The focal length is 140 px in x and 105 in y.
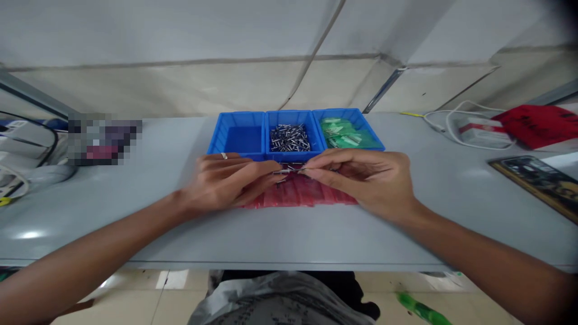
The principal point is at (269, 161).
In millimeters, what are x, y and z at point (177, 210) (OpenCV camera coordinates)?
(-112, 79, 174)

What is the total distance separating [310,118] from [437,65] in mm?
270

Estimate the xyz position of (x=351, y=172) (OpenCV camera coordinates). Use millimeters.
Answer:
(104, 19, 182)

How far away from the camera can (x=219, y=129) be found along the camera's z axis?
280 millimetres

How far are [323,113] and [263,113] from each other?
12.9 cm

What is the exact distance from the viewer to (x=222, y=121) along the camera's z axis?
0.984 feet

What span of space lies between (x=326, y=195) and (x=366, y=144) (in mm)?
138

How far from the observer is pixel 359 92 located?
0.394 metres

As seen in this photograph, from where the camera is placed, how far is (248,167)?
0.127 meters

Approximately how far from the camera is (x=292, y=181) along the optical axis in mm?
242

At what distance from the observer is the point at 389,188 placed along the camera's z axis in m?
0.130

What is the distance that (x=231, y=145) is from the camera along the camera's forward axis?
1.090 feet

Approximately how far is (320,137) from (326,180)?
14.2cm

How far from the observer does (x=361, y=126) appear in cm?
28.2

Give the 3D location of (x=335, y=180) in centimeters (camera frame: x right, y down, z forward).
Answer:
(6.4, 2.5, 13.8)

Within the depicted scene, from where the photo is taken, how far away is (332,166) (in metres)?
0.191
